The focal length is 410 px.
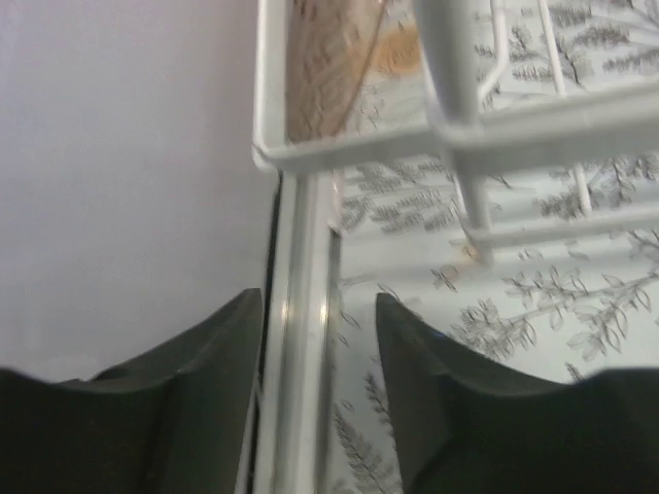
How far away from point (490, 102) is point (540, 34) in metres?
0.034

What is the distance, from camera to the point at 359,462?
0.157 metres

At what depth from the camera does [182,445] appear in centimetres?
6.7

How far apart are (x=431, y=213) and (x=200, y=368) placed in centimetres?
11.9

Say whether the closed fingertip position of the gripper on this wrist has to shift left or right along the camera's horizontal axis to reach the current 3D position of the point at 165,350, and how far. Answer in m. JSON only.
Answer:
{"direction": "left", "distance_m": 0.033}

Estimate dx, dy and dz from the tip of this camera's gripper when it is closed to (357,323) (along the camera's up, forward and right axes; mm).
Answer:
(-13, 21, 17)

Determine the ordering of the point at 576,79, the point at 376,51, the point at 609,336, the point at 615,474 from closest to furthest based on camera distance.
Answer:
the point at 615,474 → the point at 609,336 → the point at 576,79 → the point at 376,51

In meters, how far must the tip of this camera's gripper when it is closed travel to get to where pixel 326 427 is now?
0.062

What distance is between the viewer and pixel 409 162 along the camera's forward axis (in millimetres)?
176

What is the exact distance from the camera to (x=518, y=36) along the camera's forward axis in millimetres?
167

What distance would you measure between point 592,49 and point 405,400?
0.152 metres

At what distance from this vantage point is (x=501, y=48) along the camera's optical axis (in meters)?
0.167

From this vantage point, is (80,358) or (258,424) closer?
(80,358)

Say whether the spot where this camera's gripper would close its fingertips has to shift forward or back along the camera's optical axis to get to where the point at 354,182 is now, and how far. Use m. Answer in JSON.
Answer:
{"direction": "forward", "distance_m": 0.036}

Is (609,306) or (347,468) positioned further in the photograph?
(347,468)

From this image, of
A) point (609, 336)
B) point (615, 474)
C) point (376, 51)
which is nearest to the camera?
point (615, 474)

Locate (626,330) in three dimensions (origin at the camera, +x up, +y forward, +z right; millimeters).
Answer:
(-26, 130, 100)

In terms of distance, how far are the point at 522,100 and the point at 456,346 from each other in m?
0.118

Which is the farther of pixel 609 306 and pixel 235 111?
pixel 235 111

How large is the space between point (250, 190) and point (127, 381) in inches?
6.27

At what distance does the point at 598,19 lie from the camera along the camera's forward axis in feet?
0.510

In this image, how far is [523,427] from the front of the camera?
4.8 centimetres

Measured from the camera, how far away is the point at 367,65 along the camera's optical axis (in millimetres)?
196

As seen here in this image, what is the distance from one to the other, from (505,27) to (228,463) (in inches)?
7.59

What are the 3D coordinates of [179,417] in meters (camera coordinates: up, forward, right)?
(-0.027, 0.066, -0.023)

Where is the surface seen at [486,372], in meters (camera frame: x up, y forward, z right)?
(-0.023, 0.075, 0.031)

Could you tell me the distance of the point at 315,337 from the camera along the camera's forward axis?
192 millimetres
